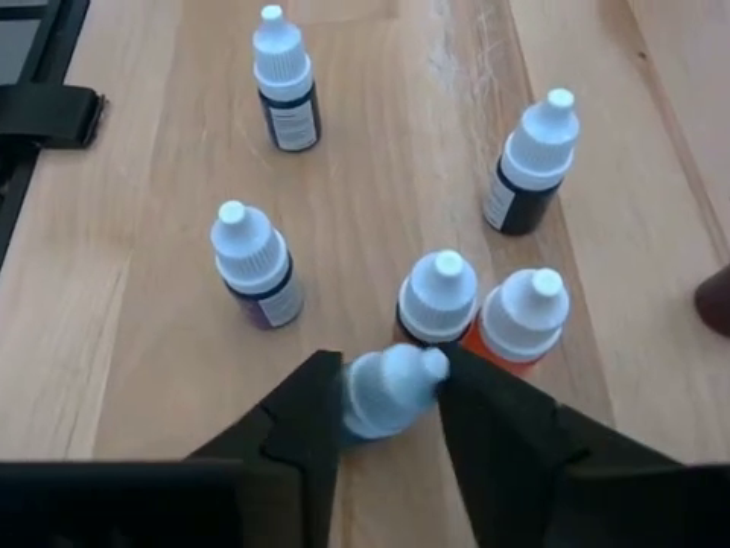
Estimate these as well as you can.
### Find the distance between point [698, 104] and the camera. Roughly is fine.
180 mm.

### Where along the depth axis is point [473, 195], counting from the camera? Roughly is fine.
165 mm.

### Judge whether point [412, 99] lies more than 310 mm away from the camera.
No.

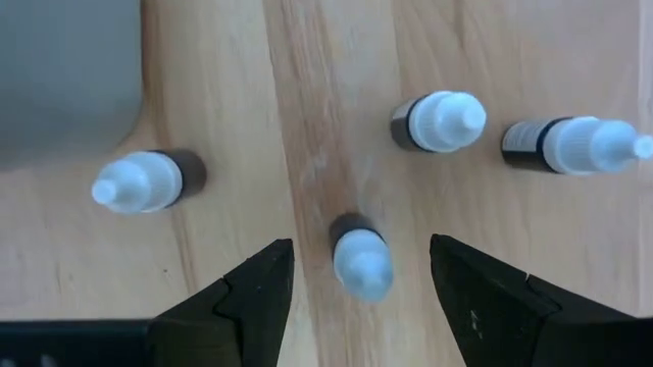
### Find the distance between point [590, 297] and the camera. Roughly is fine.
140 mm.

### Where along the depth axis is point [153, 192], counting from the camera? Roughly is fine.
87 mm.

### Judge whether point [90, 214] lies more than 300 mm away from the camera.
No.

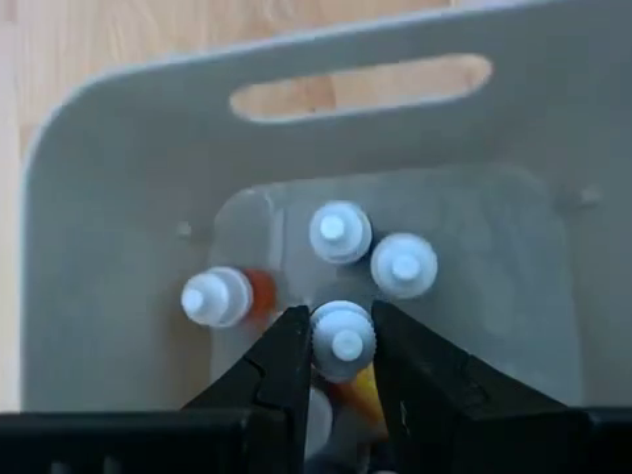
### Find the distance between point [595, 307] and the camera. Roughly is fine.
128 mm.

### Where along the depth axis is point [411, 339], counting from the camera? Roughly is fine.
84 mm.

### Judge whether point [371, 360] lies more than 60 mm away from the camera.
Yes.

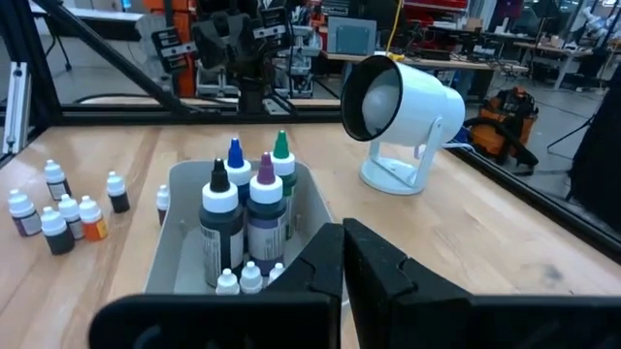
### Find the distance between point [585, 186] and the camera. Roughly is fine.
2288 mm.

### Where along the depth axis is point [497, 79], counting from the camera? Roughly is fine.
3872 mm.

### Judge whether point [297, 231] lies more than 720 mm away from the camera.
No.

